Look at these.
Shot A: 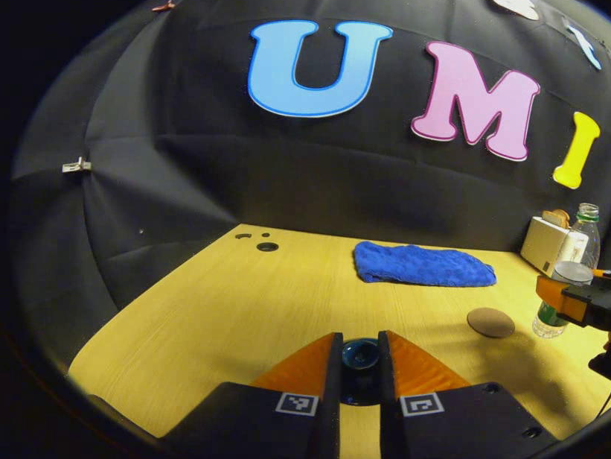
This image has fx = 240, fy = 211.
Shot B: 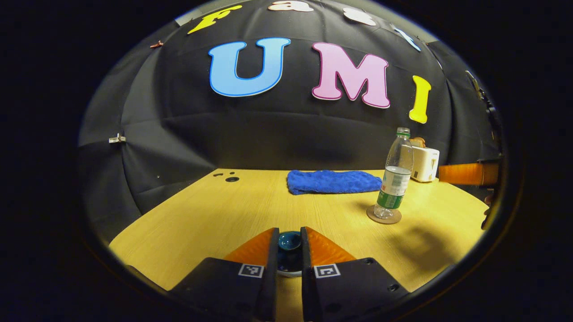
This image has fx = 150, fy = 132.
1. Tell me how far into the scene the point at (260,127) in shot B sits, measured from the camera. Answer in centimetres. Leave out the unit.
52.3
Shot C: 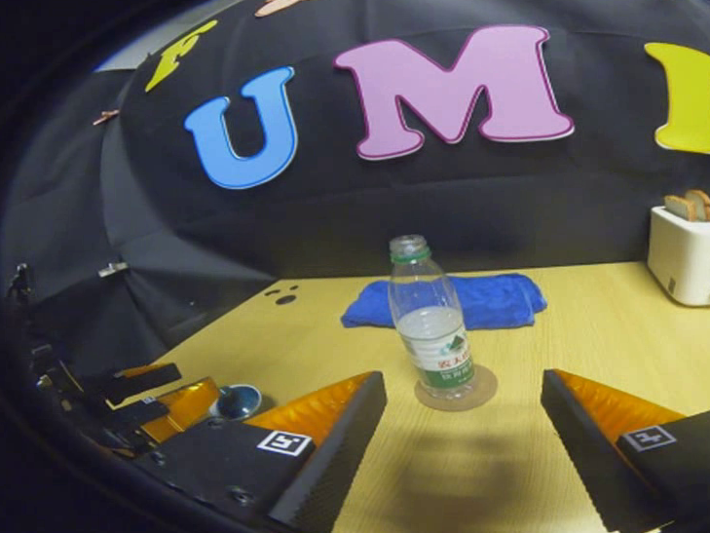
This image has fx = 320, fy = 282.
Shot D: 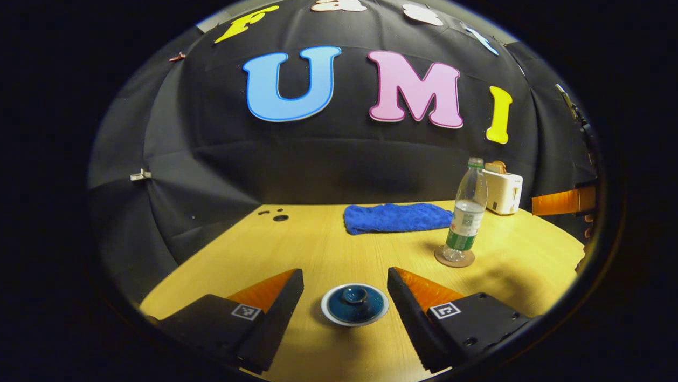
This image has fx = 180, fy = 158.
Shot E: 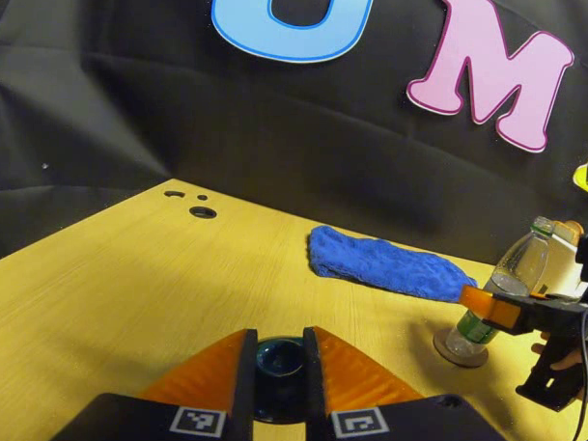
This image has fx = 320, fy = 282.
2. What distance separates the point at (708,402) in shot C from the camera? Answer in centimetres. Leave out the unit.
13.6
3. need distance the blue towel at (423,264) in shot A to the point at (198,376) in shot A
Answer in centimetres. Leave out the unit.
49.4
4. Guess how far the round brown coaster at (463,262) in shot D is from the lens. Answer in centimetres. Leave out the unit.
24.7
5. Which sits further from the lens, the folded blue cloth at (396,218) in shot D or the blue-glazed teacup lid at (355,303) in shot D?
folded blue cloth
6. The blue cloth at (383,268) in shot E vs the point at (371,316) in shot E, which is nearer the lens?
point at (371,316) in shot E
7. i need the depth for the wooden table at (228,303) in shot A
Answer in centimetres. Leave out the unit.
35.0
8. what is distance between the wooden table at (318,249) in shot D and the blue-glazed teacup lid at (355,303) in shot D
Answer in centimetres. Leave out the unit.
21.4
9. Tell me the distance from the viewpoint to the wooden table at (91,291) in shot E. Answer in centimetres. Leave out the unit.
27.7
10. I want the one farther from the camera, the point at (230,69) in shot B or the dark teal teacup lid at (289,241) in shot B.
point at (230,69) in shot B
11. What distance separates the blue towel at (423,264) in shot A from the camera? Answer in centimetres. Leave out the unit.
47.7
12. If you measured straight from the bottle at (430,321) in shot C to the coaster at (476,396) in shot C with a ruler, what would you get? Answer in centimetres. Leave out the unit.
13.8
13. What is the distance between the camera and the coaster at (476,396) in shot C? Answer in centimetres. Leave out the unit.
31.3
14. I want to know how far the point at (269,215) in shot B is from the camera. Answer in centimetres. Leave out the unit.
29.5
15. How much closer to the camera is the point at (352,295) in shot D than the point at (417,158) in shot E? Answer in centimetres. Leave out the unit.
39.8
